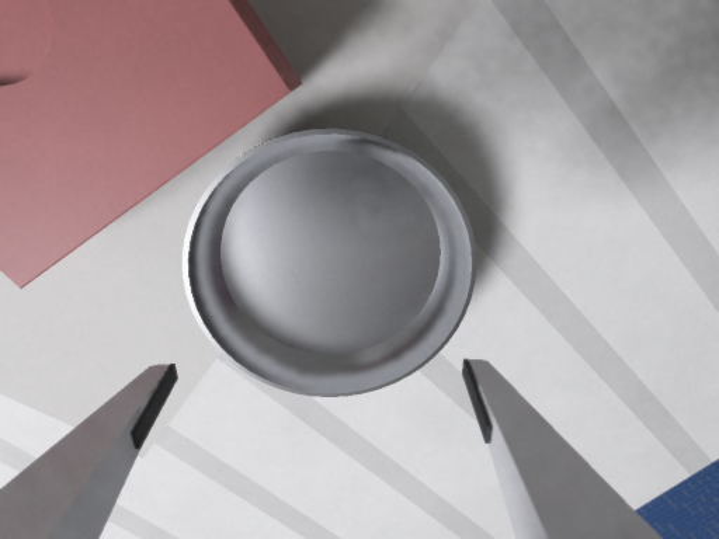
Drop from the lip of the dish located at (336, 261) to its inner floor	1.6 cm
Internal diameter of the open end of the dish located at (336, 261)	9.7 cm
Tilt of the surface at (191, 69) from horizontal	0°
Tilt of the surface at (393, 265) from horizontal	0°
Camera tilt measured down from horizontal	66°
